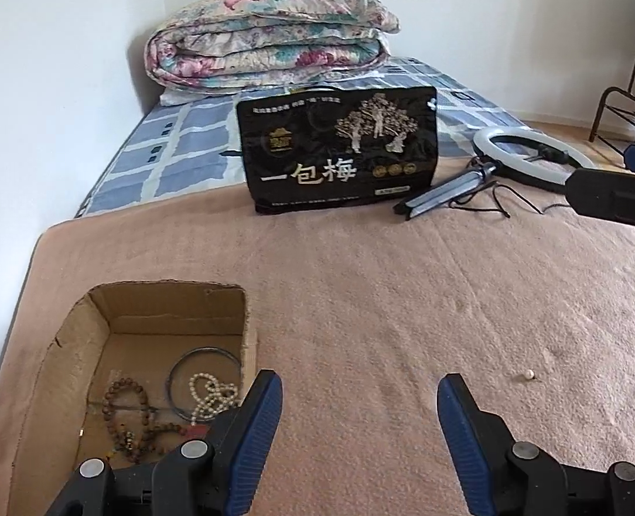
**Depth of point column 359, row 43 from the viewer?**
about 95.3 cm

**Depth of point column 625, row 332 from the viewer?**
about 27.7 cm

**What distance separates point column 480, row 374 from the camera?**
about 27.1 cm

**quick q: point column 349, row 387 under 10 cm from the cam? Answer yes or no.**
no

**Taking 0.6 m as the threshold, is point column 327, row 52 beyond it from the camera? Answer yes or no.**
yes

